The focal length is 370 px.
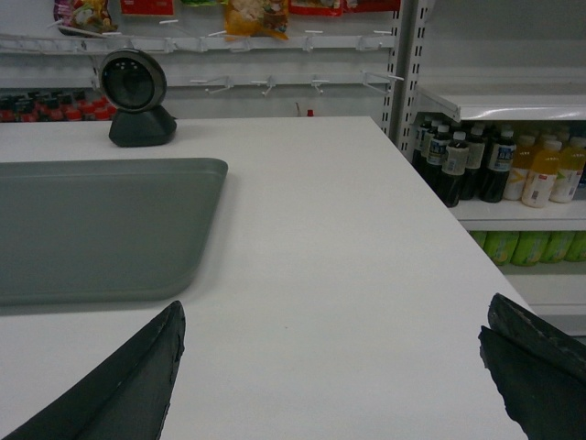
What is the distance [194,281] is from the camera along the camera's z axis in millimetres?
289

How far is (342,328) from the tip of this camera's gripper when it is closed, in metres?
0.154

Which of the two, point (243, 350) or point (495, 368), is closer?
point (495, 368)

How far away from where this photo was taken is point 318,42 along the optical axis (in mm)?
1101

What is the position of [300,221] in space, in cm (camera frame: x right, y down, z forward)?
(0.1, -0.5, 37.6)

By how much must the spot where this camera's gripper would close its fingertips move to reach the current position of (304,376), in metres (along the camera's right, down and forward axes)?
(-0.006, 0.065, 0.112)

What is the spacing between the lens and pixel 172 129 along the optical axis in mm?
605

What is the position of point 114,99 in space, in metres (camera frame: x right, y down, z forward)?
(-0.284, -0.195, 0.561)

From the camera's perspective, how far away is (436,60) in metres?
1.135

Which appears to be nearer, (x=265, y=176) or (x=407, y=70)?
(x=265, y=176)

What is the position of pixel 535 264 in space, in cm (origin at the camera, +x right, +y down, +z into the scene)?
(81.8, 13.4, 126.2)

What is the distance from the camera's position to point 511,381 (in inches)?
3.49

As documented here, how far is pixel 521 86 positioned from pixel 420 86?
300mm

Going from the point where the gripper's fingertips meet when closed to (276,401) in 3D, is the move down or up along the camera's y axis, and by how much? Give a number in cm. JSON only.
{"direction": "down", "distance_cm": 7.3}

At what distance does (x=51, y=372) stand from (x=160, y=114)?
1.529 ft

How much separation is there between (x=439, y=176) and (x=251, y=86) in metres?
0.650

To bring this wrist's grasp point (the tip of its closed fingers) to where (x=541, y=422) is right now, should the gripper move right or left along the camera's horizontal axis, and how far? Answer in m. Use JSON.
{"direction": "right", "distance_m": 0.044}

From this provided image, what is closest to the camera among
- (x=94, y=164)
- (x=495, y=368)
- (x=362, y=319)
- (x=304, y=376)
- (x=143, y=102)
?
(x=495, y=368)

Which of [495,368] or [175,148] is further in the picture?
[175,148]

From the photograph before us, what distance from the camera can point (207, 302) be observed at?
0.882 ft

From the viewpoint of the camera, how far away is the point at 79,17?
3.329ft

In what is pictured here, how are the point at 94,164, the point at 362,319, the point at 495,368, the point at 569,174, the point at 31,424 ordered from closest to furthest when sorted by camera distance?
the point at 31,424 → the point at 495,368 → the point at 362,319 → the point at 94,164 → the point at 569,174

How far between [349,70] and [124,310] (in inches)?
42.76

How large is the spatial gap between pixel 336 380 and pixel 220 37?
1130 millimetres

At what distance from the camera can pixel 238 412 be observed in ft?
0.637

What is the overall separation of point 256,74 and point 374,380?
3.672 feet

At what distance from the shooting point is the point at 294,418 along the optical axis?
191 millimetres
